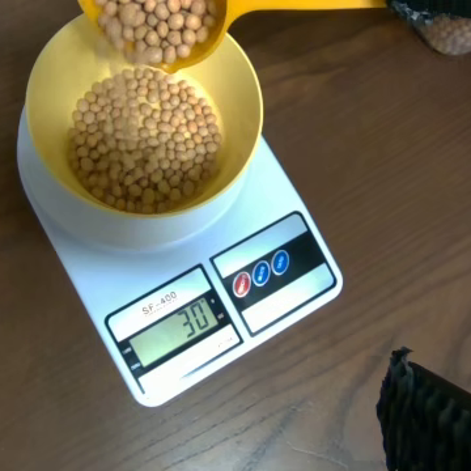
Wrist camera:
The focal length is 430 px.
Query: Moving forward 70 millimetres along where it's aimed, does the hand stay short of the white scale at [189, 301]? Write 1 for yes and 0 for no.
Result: 1
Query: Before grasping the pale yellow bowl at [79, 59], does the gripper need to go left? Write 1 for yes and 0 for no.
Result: 1
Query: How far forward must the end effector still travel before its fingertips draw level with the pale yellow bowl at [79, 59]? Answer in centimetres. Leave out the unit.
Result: 18.0
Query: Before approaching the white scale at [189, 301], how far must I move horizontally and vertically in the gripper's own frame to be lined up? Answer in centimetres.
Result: right by 0.3 / down by 7.7
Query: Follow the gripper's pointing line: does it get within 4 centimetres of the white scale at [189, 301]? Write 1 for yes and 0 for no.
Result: 0
